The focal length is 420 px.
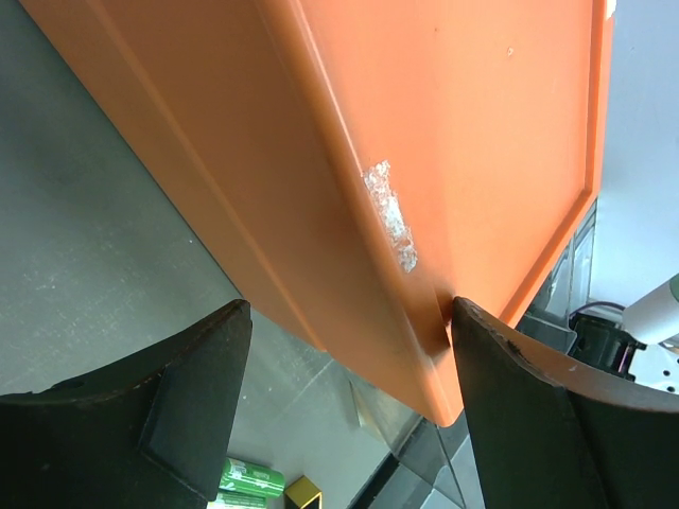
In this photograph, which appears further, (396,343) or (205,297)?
(205,297)

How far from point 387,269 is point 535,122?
9.3cm

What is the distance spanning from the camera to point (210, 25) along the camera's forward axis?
0.251 feet

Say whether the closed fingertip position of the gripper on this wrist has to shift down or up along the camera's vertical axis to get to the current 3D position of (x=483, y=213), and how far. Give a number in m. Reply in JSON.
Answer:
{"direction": "up", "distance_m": 0.033}

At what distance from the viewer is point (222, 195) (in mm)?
140

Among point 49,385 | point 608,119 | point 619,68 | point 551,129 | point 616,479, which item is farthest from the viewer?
point 608,119

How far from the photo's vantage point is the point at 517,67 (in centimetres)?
12.9

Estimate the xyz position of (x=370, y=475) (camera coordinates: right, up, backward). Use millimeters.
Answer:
(28, -237, -443)

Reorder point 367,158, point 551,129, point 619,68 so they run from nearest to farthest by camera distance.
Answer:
point 367,158 → point 551,129 → point 619,68

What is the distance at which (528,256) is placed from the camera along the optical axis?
0.614ft

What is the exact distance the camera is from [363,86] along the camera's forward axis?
79 mm

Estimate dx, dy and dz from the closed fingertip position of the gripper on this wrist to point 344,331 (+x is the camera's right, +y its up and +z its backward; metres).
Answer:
(-0.001, -0.009, -0.006)

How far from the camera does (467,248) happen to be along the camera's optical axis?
13.6cm

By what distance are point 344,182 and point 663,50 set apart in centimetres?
70.4

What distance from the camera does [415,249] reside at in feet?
0.355

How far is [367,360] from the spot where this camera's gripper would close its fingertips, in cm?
2.6

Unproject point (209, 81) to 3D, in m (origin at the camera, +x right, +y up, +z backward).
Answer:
(-0.030, 0.039, -0.091)

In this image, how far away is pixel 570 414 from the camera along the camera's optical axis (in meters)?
0.066

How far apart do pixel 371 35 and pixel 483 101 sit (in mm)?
53

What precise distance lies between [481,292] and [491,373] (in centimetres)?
5.7

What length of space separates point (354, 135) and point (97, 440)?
0.067m

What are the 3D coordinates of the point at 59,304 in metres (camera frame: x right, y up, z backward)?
(-0.128, -0.022, -0.185)

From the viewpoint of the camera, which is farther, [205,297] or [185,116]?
[205,297]

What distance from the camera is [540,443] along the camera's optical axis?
0.077 metres

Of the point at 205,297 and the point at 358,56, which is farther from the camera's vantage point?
the point at 205,297

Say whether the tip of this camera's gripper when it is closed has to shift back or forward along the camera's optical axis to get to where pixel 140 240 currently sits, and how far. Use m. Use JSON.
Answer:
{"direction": "forward", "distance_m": 0.053}
